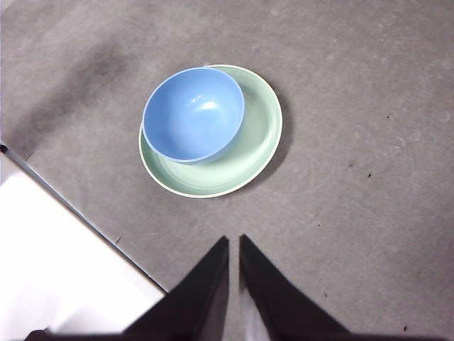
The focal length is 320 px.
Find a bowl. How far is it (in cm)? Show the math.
Pixel: (194, 113)
Opposite edges: (143, 115), (243, 115)
Size in pixels = 243 − 143 = 100 px
Real size ≈ 13.3 cm
Depth = focal length × real size / size in pixels = 320 × 13.3 / 100 = 42.6 cm
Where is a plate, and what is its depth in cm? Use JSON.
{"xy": [249, 153], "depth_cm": 42.5}
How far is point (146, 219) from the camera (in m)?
0.43
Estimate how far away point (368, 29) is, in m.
0.46
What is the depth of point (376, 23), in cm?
46.5
